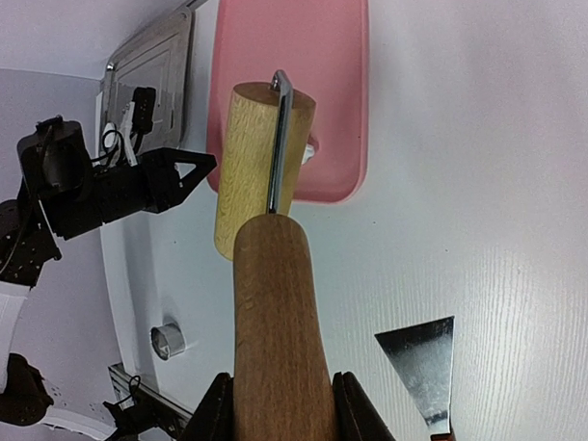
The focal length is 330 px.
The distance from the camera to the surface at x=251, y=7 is 375 mm.
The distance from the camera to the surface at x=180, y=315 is 516 mm.
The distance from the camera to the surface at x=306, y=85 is 336 mm.
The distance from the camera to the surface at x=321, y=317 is 349 mm.
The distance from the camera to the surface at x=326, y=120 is 325 mm.
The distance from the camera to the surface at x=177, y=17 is 467 mm.
